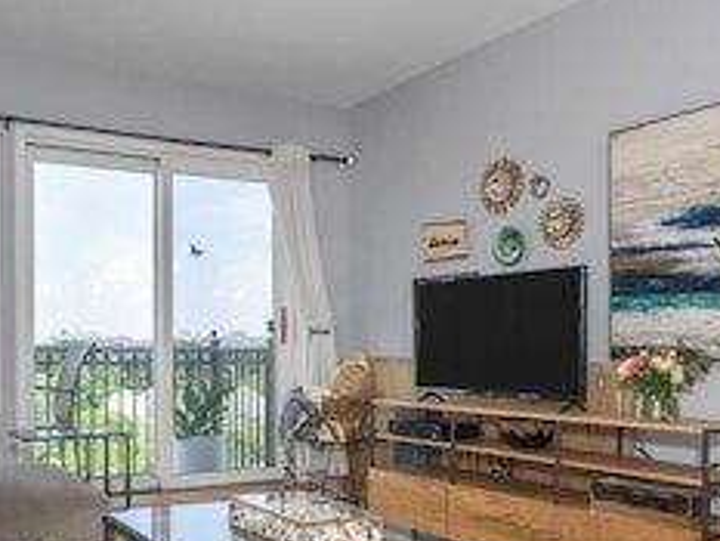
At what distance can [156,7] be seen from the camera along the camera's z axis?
12.4 feet

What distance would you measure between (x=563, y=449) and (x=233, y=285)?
2.36 meters

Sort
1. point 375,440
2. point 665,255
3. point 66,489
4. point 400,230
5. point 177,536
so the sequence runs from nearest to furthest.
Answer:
point 177,536 → point 66,489 → point 665,255 → point 375,440 → point 400,230

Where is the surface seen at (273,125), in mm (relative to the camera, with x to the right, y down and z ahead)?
(-621, -925, 5230)

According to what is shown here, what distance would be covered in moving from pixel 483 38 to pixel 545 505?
2472 millimetres

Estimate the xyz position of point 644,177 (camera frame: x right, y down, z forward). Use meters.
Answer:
(1.13, -0.36, 3.65)

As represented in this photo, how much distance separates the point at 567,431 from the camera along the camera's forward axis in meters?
3.84

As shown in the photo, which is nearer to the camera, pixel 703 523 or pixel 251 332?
pixel 703 523

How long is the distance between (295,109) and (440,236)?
1.40 meters

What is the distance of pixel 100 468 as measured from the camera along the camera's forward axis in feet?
14.9

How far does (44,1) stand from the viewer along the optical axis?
3.59m

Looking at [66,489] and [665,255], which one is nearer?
[66,489]

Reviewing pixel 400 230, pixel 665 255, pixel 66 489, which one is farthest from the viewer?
pixel 400 230

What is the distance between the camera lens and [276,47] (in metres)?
4.39

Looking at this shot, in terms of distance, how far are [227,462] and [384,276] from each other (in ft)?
5.17

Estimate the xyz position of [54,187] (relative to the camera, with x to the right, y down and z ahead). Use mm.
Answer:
(-1775, -472, 4308)

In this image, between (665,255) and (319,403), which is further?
(319,403)

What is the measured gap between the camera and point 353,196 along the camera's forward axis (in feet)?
17.9

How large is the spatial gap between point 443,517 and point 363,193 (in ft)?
7.96

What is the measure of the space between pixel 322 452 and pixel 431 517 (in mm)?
1348

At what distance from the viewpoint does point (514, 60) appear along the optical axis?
4353mm

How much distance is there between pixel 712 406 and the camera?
3.37 m

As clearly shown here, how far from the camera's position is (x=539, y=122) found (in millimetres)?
4189
